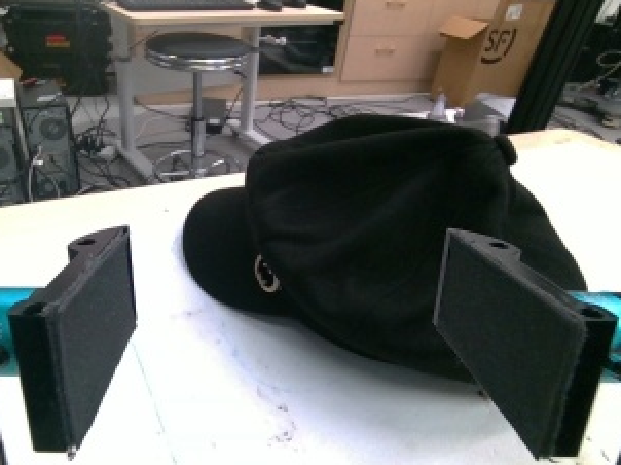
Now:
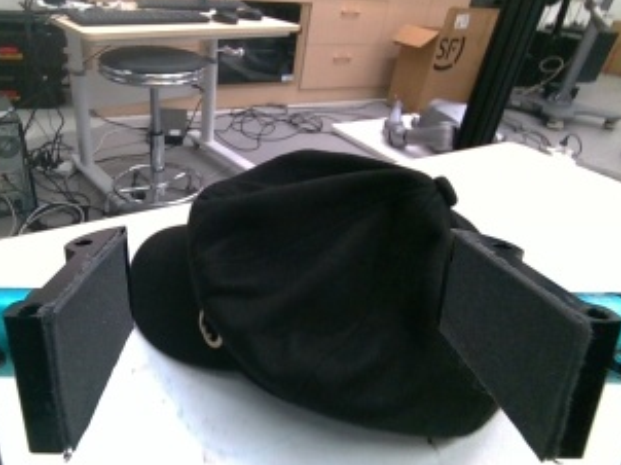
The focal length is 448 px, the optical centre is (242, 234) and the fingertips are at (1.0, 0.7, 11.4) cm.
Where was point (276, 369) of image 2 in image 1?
[334, 307]
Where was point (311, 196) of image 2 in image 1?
[369, 151]
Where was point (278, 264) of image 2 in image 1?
[335, 214]
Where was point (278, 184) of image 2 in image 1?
[336, 139]
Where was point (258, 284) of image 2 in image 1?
[315, 231]
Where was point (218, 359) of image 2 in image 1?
[273, 305]
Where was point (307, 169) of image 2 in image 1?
[364, 128]
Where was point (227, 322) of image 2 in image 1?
[285, 264]
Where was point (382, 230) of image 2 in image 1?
[440, 185]
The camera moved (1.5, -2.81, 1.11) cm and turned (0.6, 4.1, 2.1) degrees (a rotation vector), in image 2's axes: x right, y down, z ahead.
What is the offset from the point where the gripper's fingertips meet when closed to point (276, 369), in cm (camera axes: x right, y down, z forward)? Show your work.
Match in image 1: (334, 307)
Lens distortion: small
Without the rotation = (334, 307) rotated by (-0.6, -4.1, -2.1) degrees = (304, 308)
Disparity in y = 308 - 369 = -61 px
Pixels from centre = 308 - 234 = 74 px
Depth = (focal length · move down - pixels from centre · move ahead) / disparity = (448 · (-2.81) - 74 · 1.11) / (-61) = (-1258.88 - 82.14) / (-61) = -1341.02 / (-61) = 22.0 cm
Right of the camera = (x - centre x) · depth / focal length = (276 - 242) · 22.0 / 448 = 1.7 cm
Down from the camera = (y - centre y) · depth / focal length = (369 - 234) · 22.0 / 448 = 6.6 cm
Offset = (right, down, depth) - fingertips = (1.7, 6.6, 22.0) - (1.0, 0.7, 11.4) = (0.7, 5.9, 10.6) cm
Between the fingers? no
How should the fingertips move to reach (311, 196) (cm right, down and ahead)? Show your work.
Match in image 1: (369, 151)
Lens distortion: small
Without the rotation = (369, 151) rotated by (-0.6, -4.1, -2.1) degrees = (332, 153)
Disparity in y = 153 - 196 = -43 px
Pixels from centre = 153 - 234 = -81 px
Depth = (focal length · move down - pixels from centre · move ahead) / disparity = (448 · (-2.81) - (-81) · 1.11) / (-43) = (-1258.88 - (-89.91)) / (-43) = -1168.97 / (-43) = 27.2 cm
Right of the camera = (x - centre x) · depth / focal length = (311 - 242) · 27.2 / 448 = 4.2 cm
Down from the camera = (y - centre y) · depth / focal length = (196 - 234) · 27.2 / 448 = -2.3 cm
Offset = (right, down, depth) - fingertips = (4.2, -2.3, 27.2) - (1.0, 0.7, 11.4) = (3.2, -3.0, 15.8) cm
Between the fingers? no
